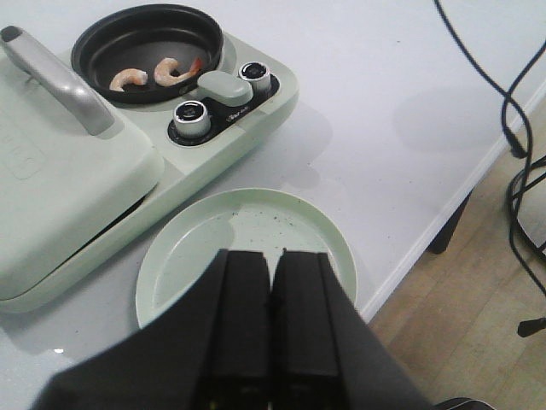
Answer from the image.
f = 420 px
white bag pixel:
No white bag in this image
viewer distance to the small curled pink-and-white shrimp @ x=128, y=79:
45.4 cm
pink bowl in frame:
NO
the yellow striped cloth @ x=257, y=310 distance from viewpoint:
Not in this picture
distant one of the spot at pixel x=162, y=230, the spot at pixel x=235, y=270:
The spot at pixel x=162, y=230
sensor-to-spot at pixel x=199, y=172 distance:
38.4 cm
